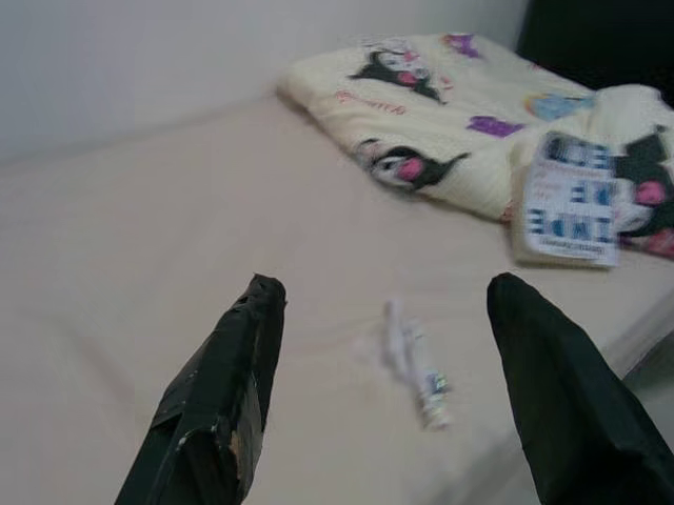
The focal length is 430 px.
A string stretched from pixel (249,360) to pixel (422,188) would measure 682 mm.
A string stretched from pixel (581,391) to pixel (226,368) would measure 57 mm.
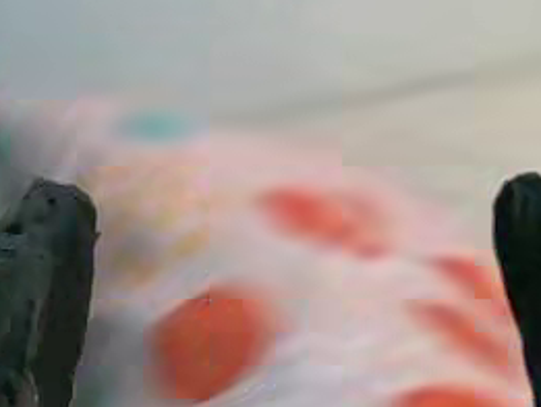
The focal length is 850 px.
A string stretched from pixel (54,333) to pixel (287,385) would measure 331 mm.
A string stretched from pixel (421,131) to pixel (307,320) would measure 584 mm.
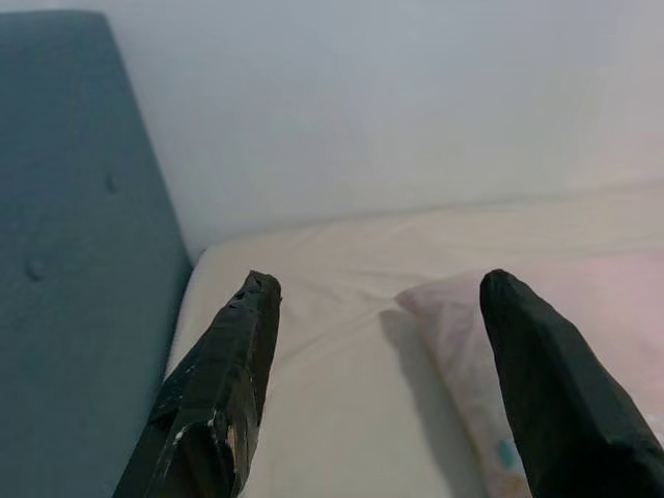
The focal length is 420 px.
A string stretched from pixel (293,156) to pixel (213,420) would measure 794 mm.
A string stretched from pixel (282,160) to pixel (387,395) would measure 484 mm.
